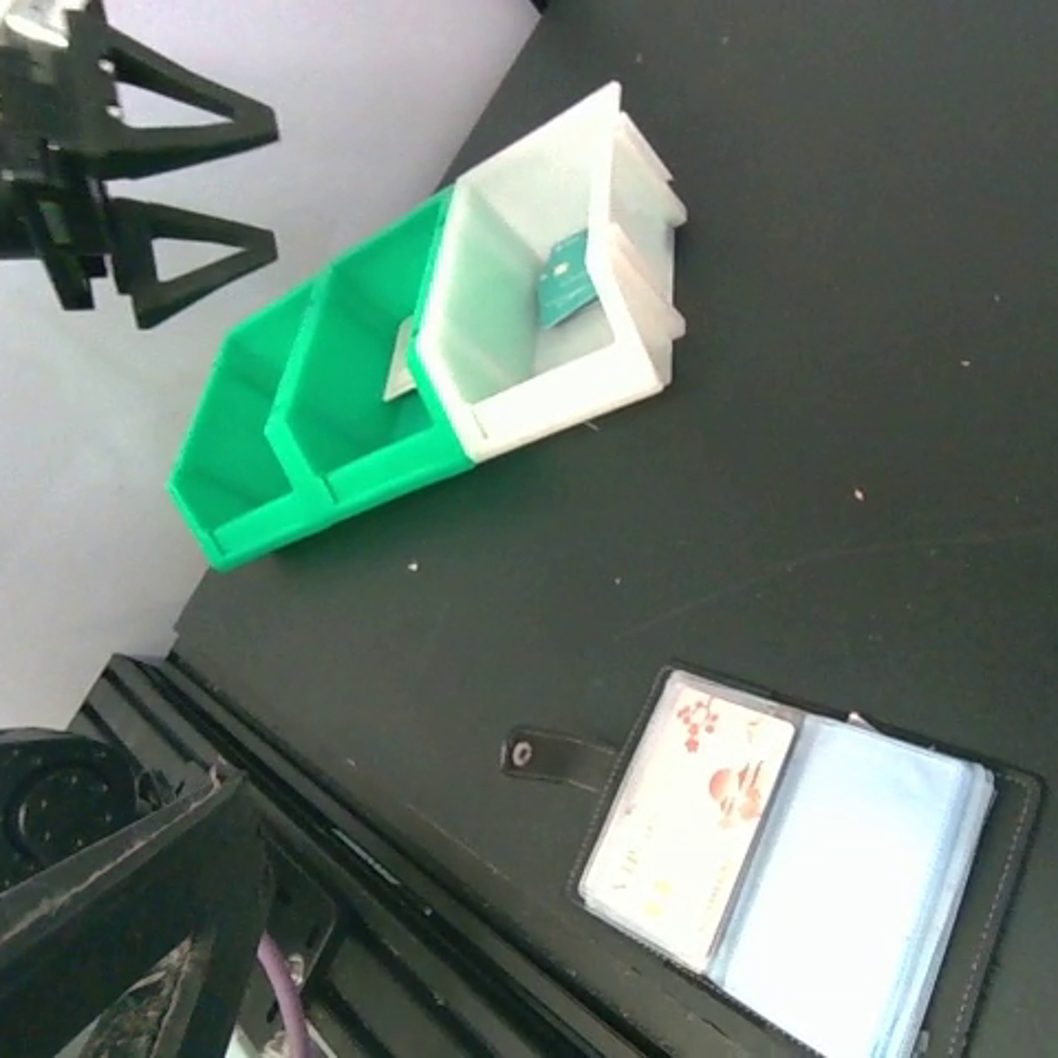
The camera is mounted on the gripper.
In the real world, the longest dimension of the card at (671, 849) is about 93 millimeters.
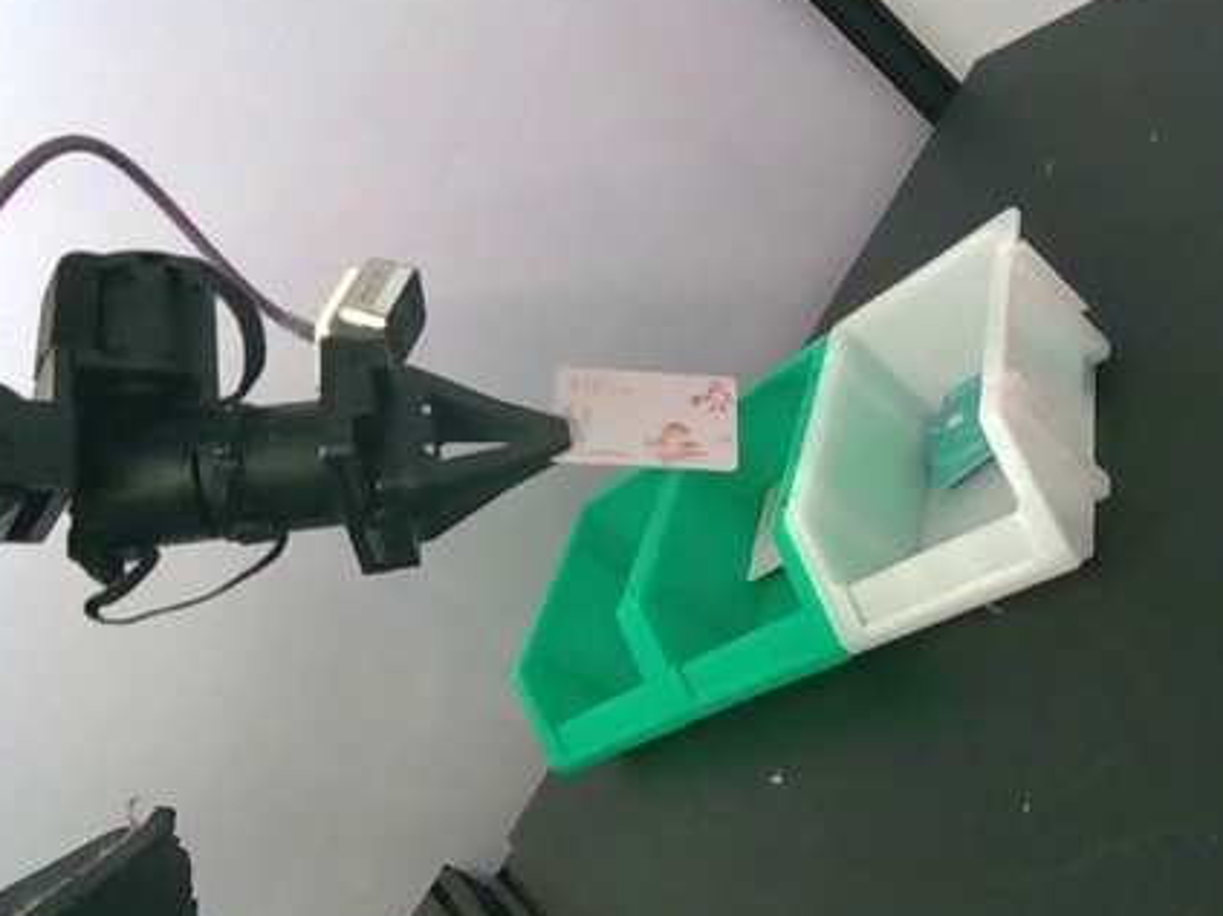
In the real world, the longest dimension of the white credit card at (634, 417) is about 81 millimeters.
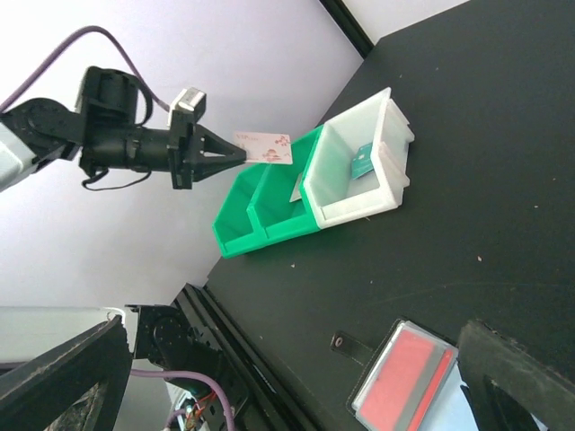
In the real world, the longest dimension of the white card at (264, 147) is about 77 millimeters.
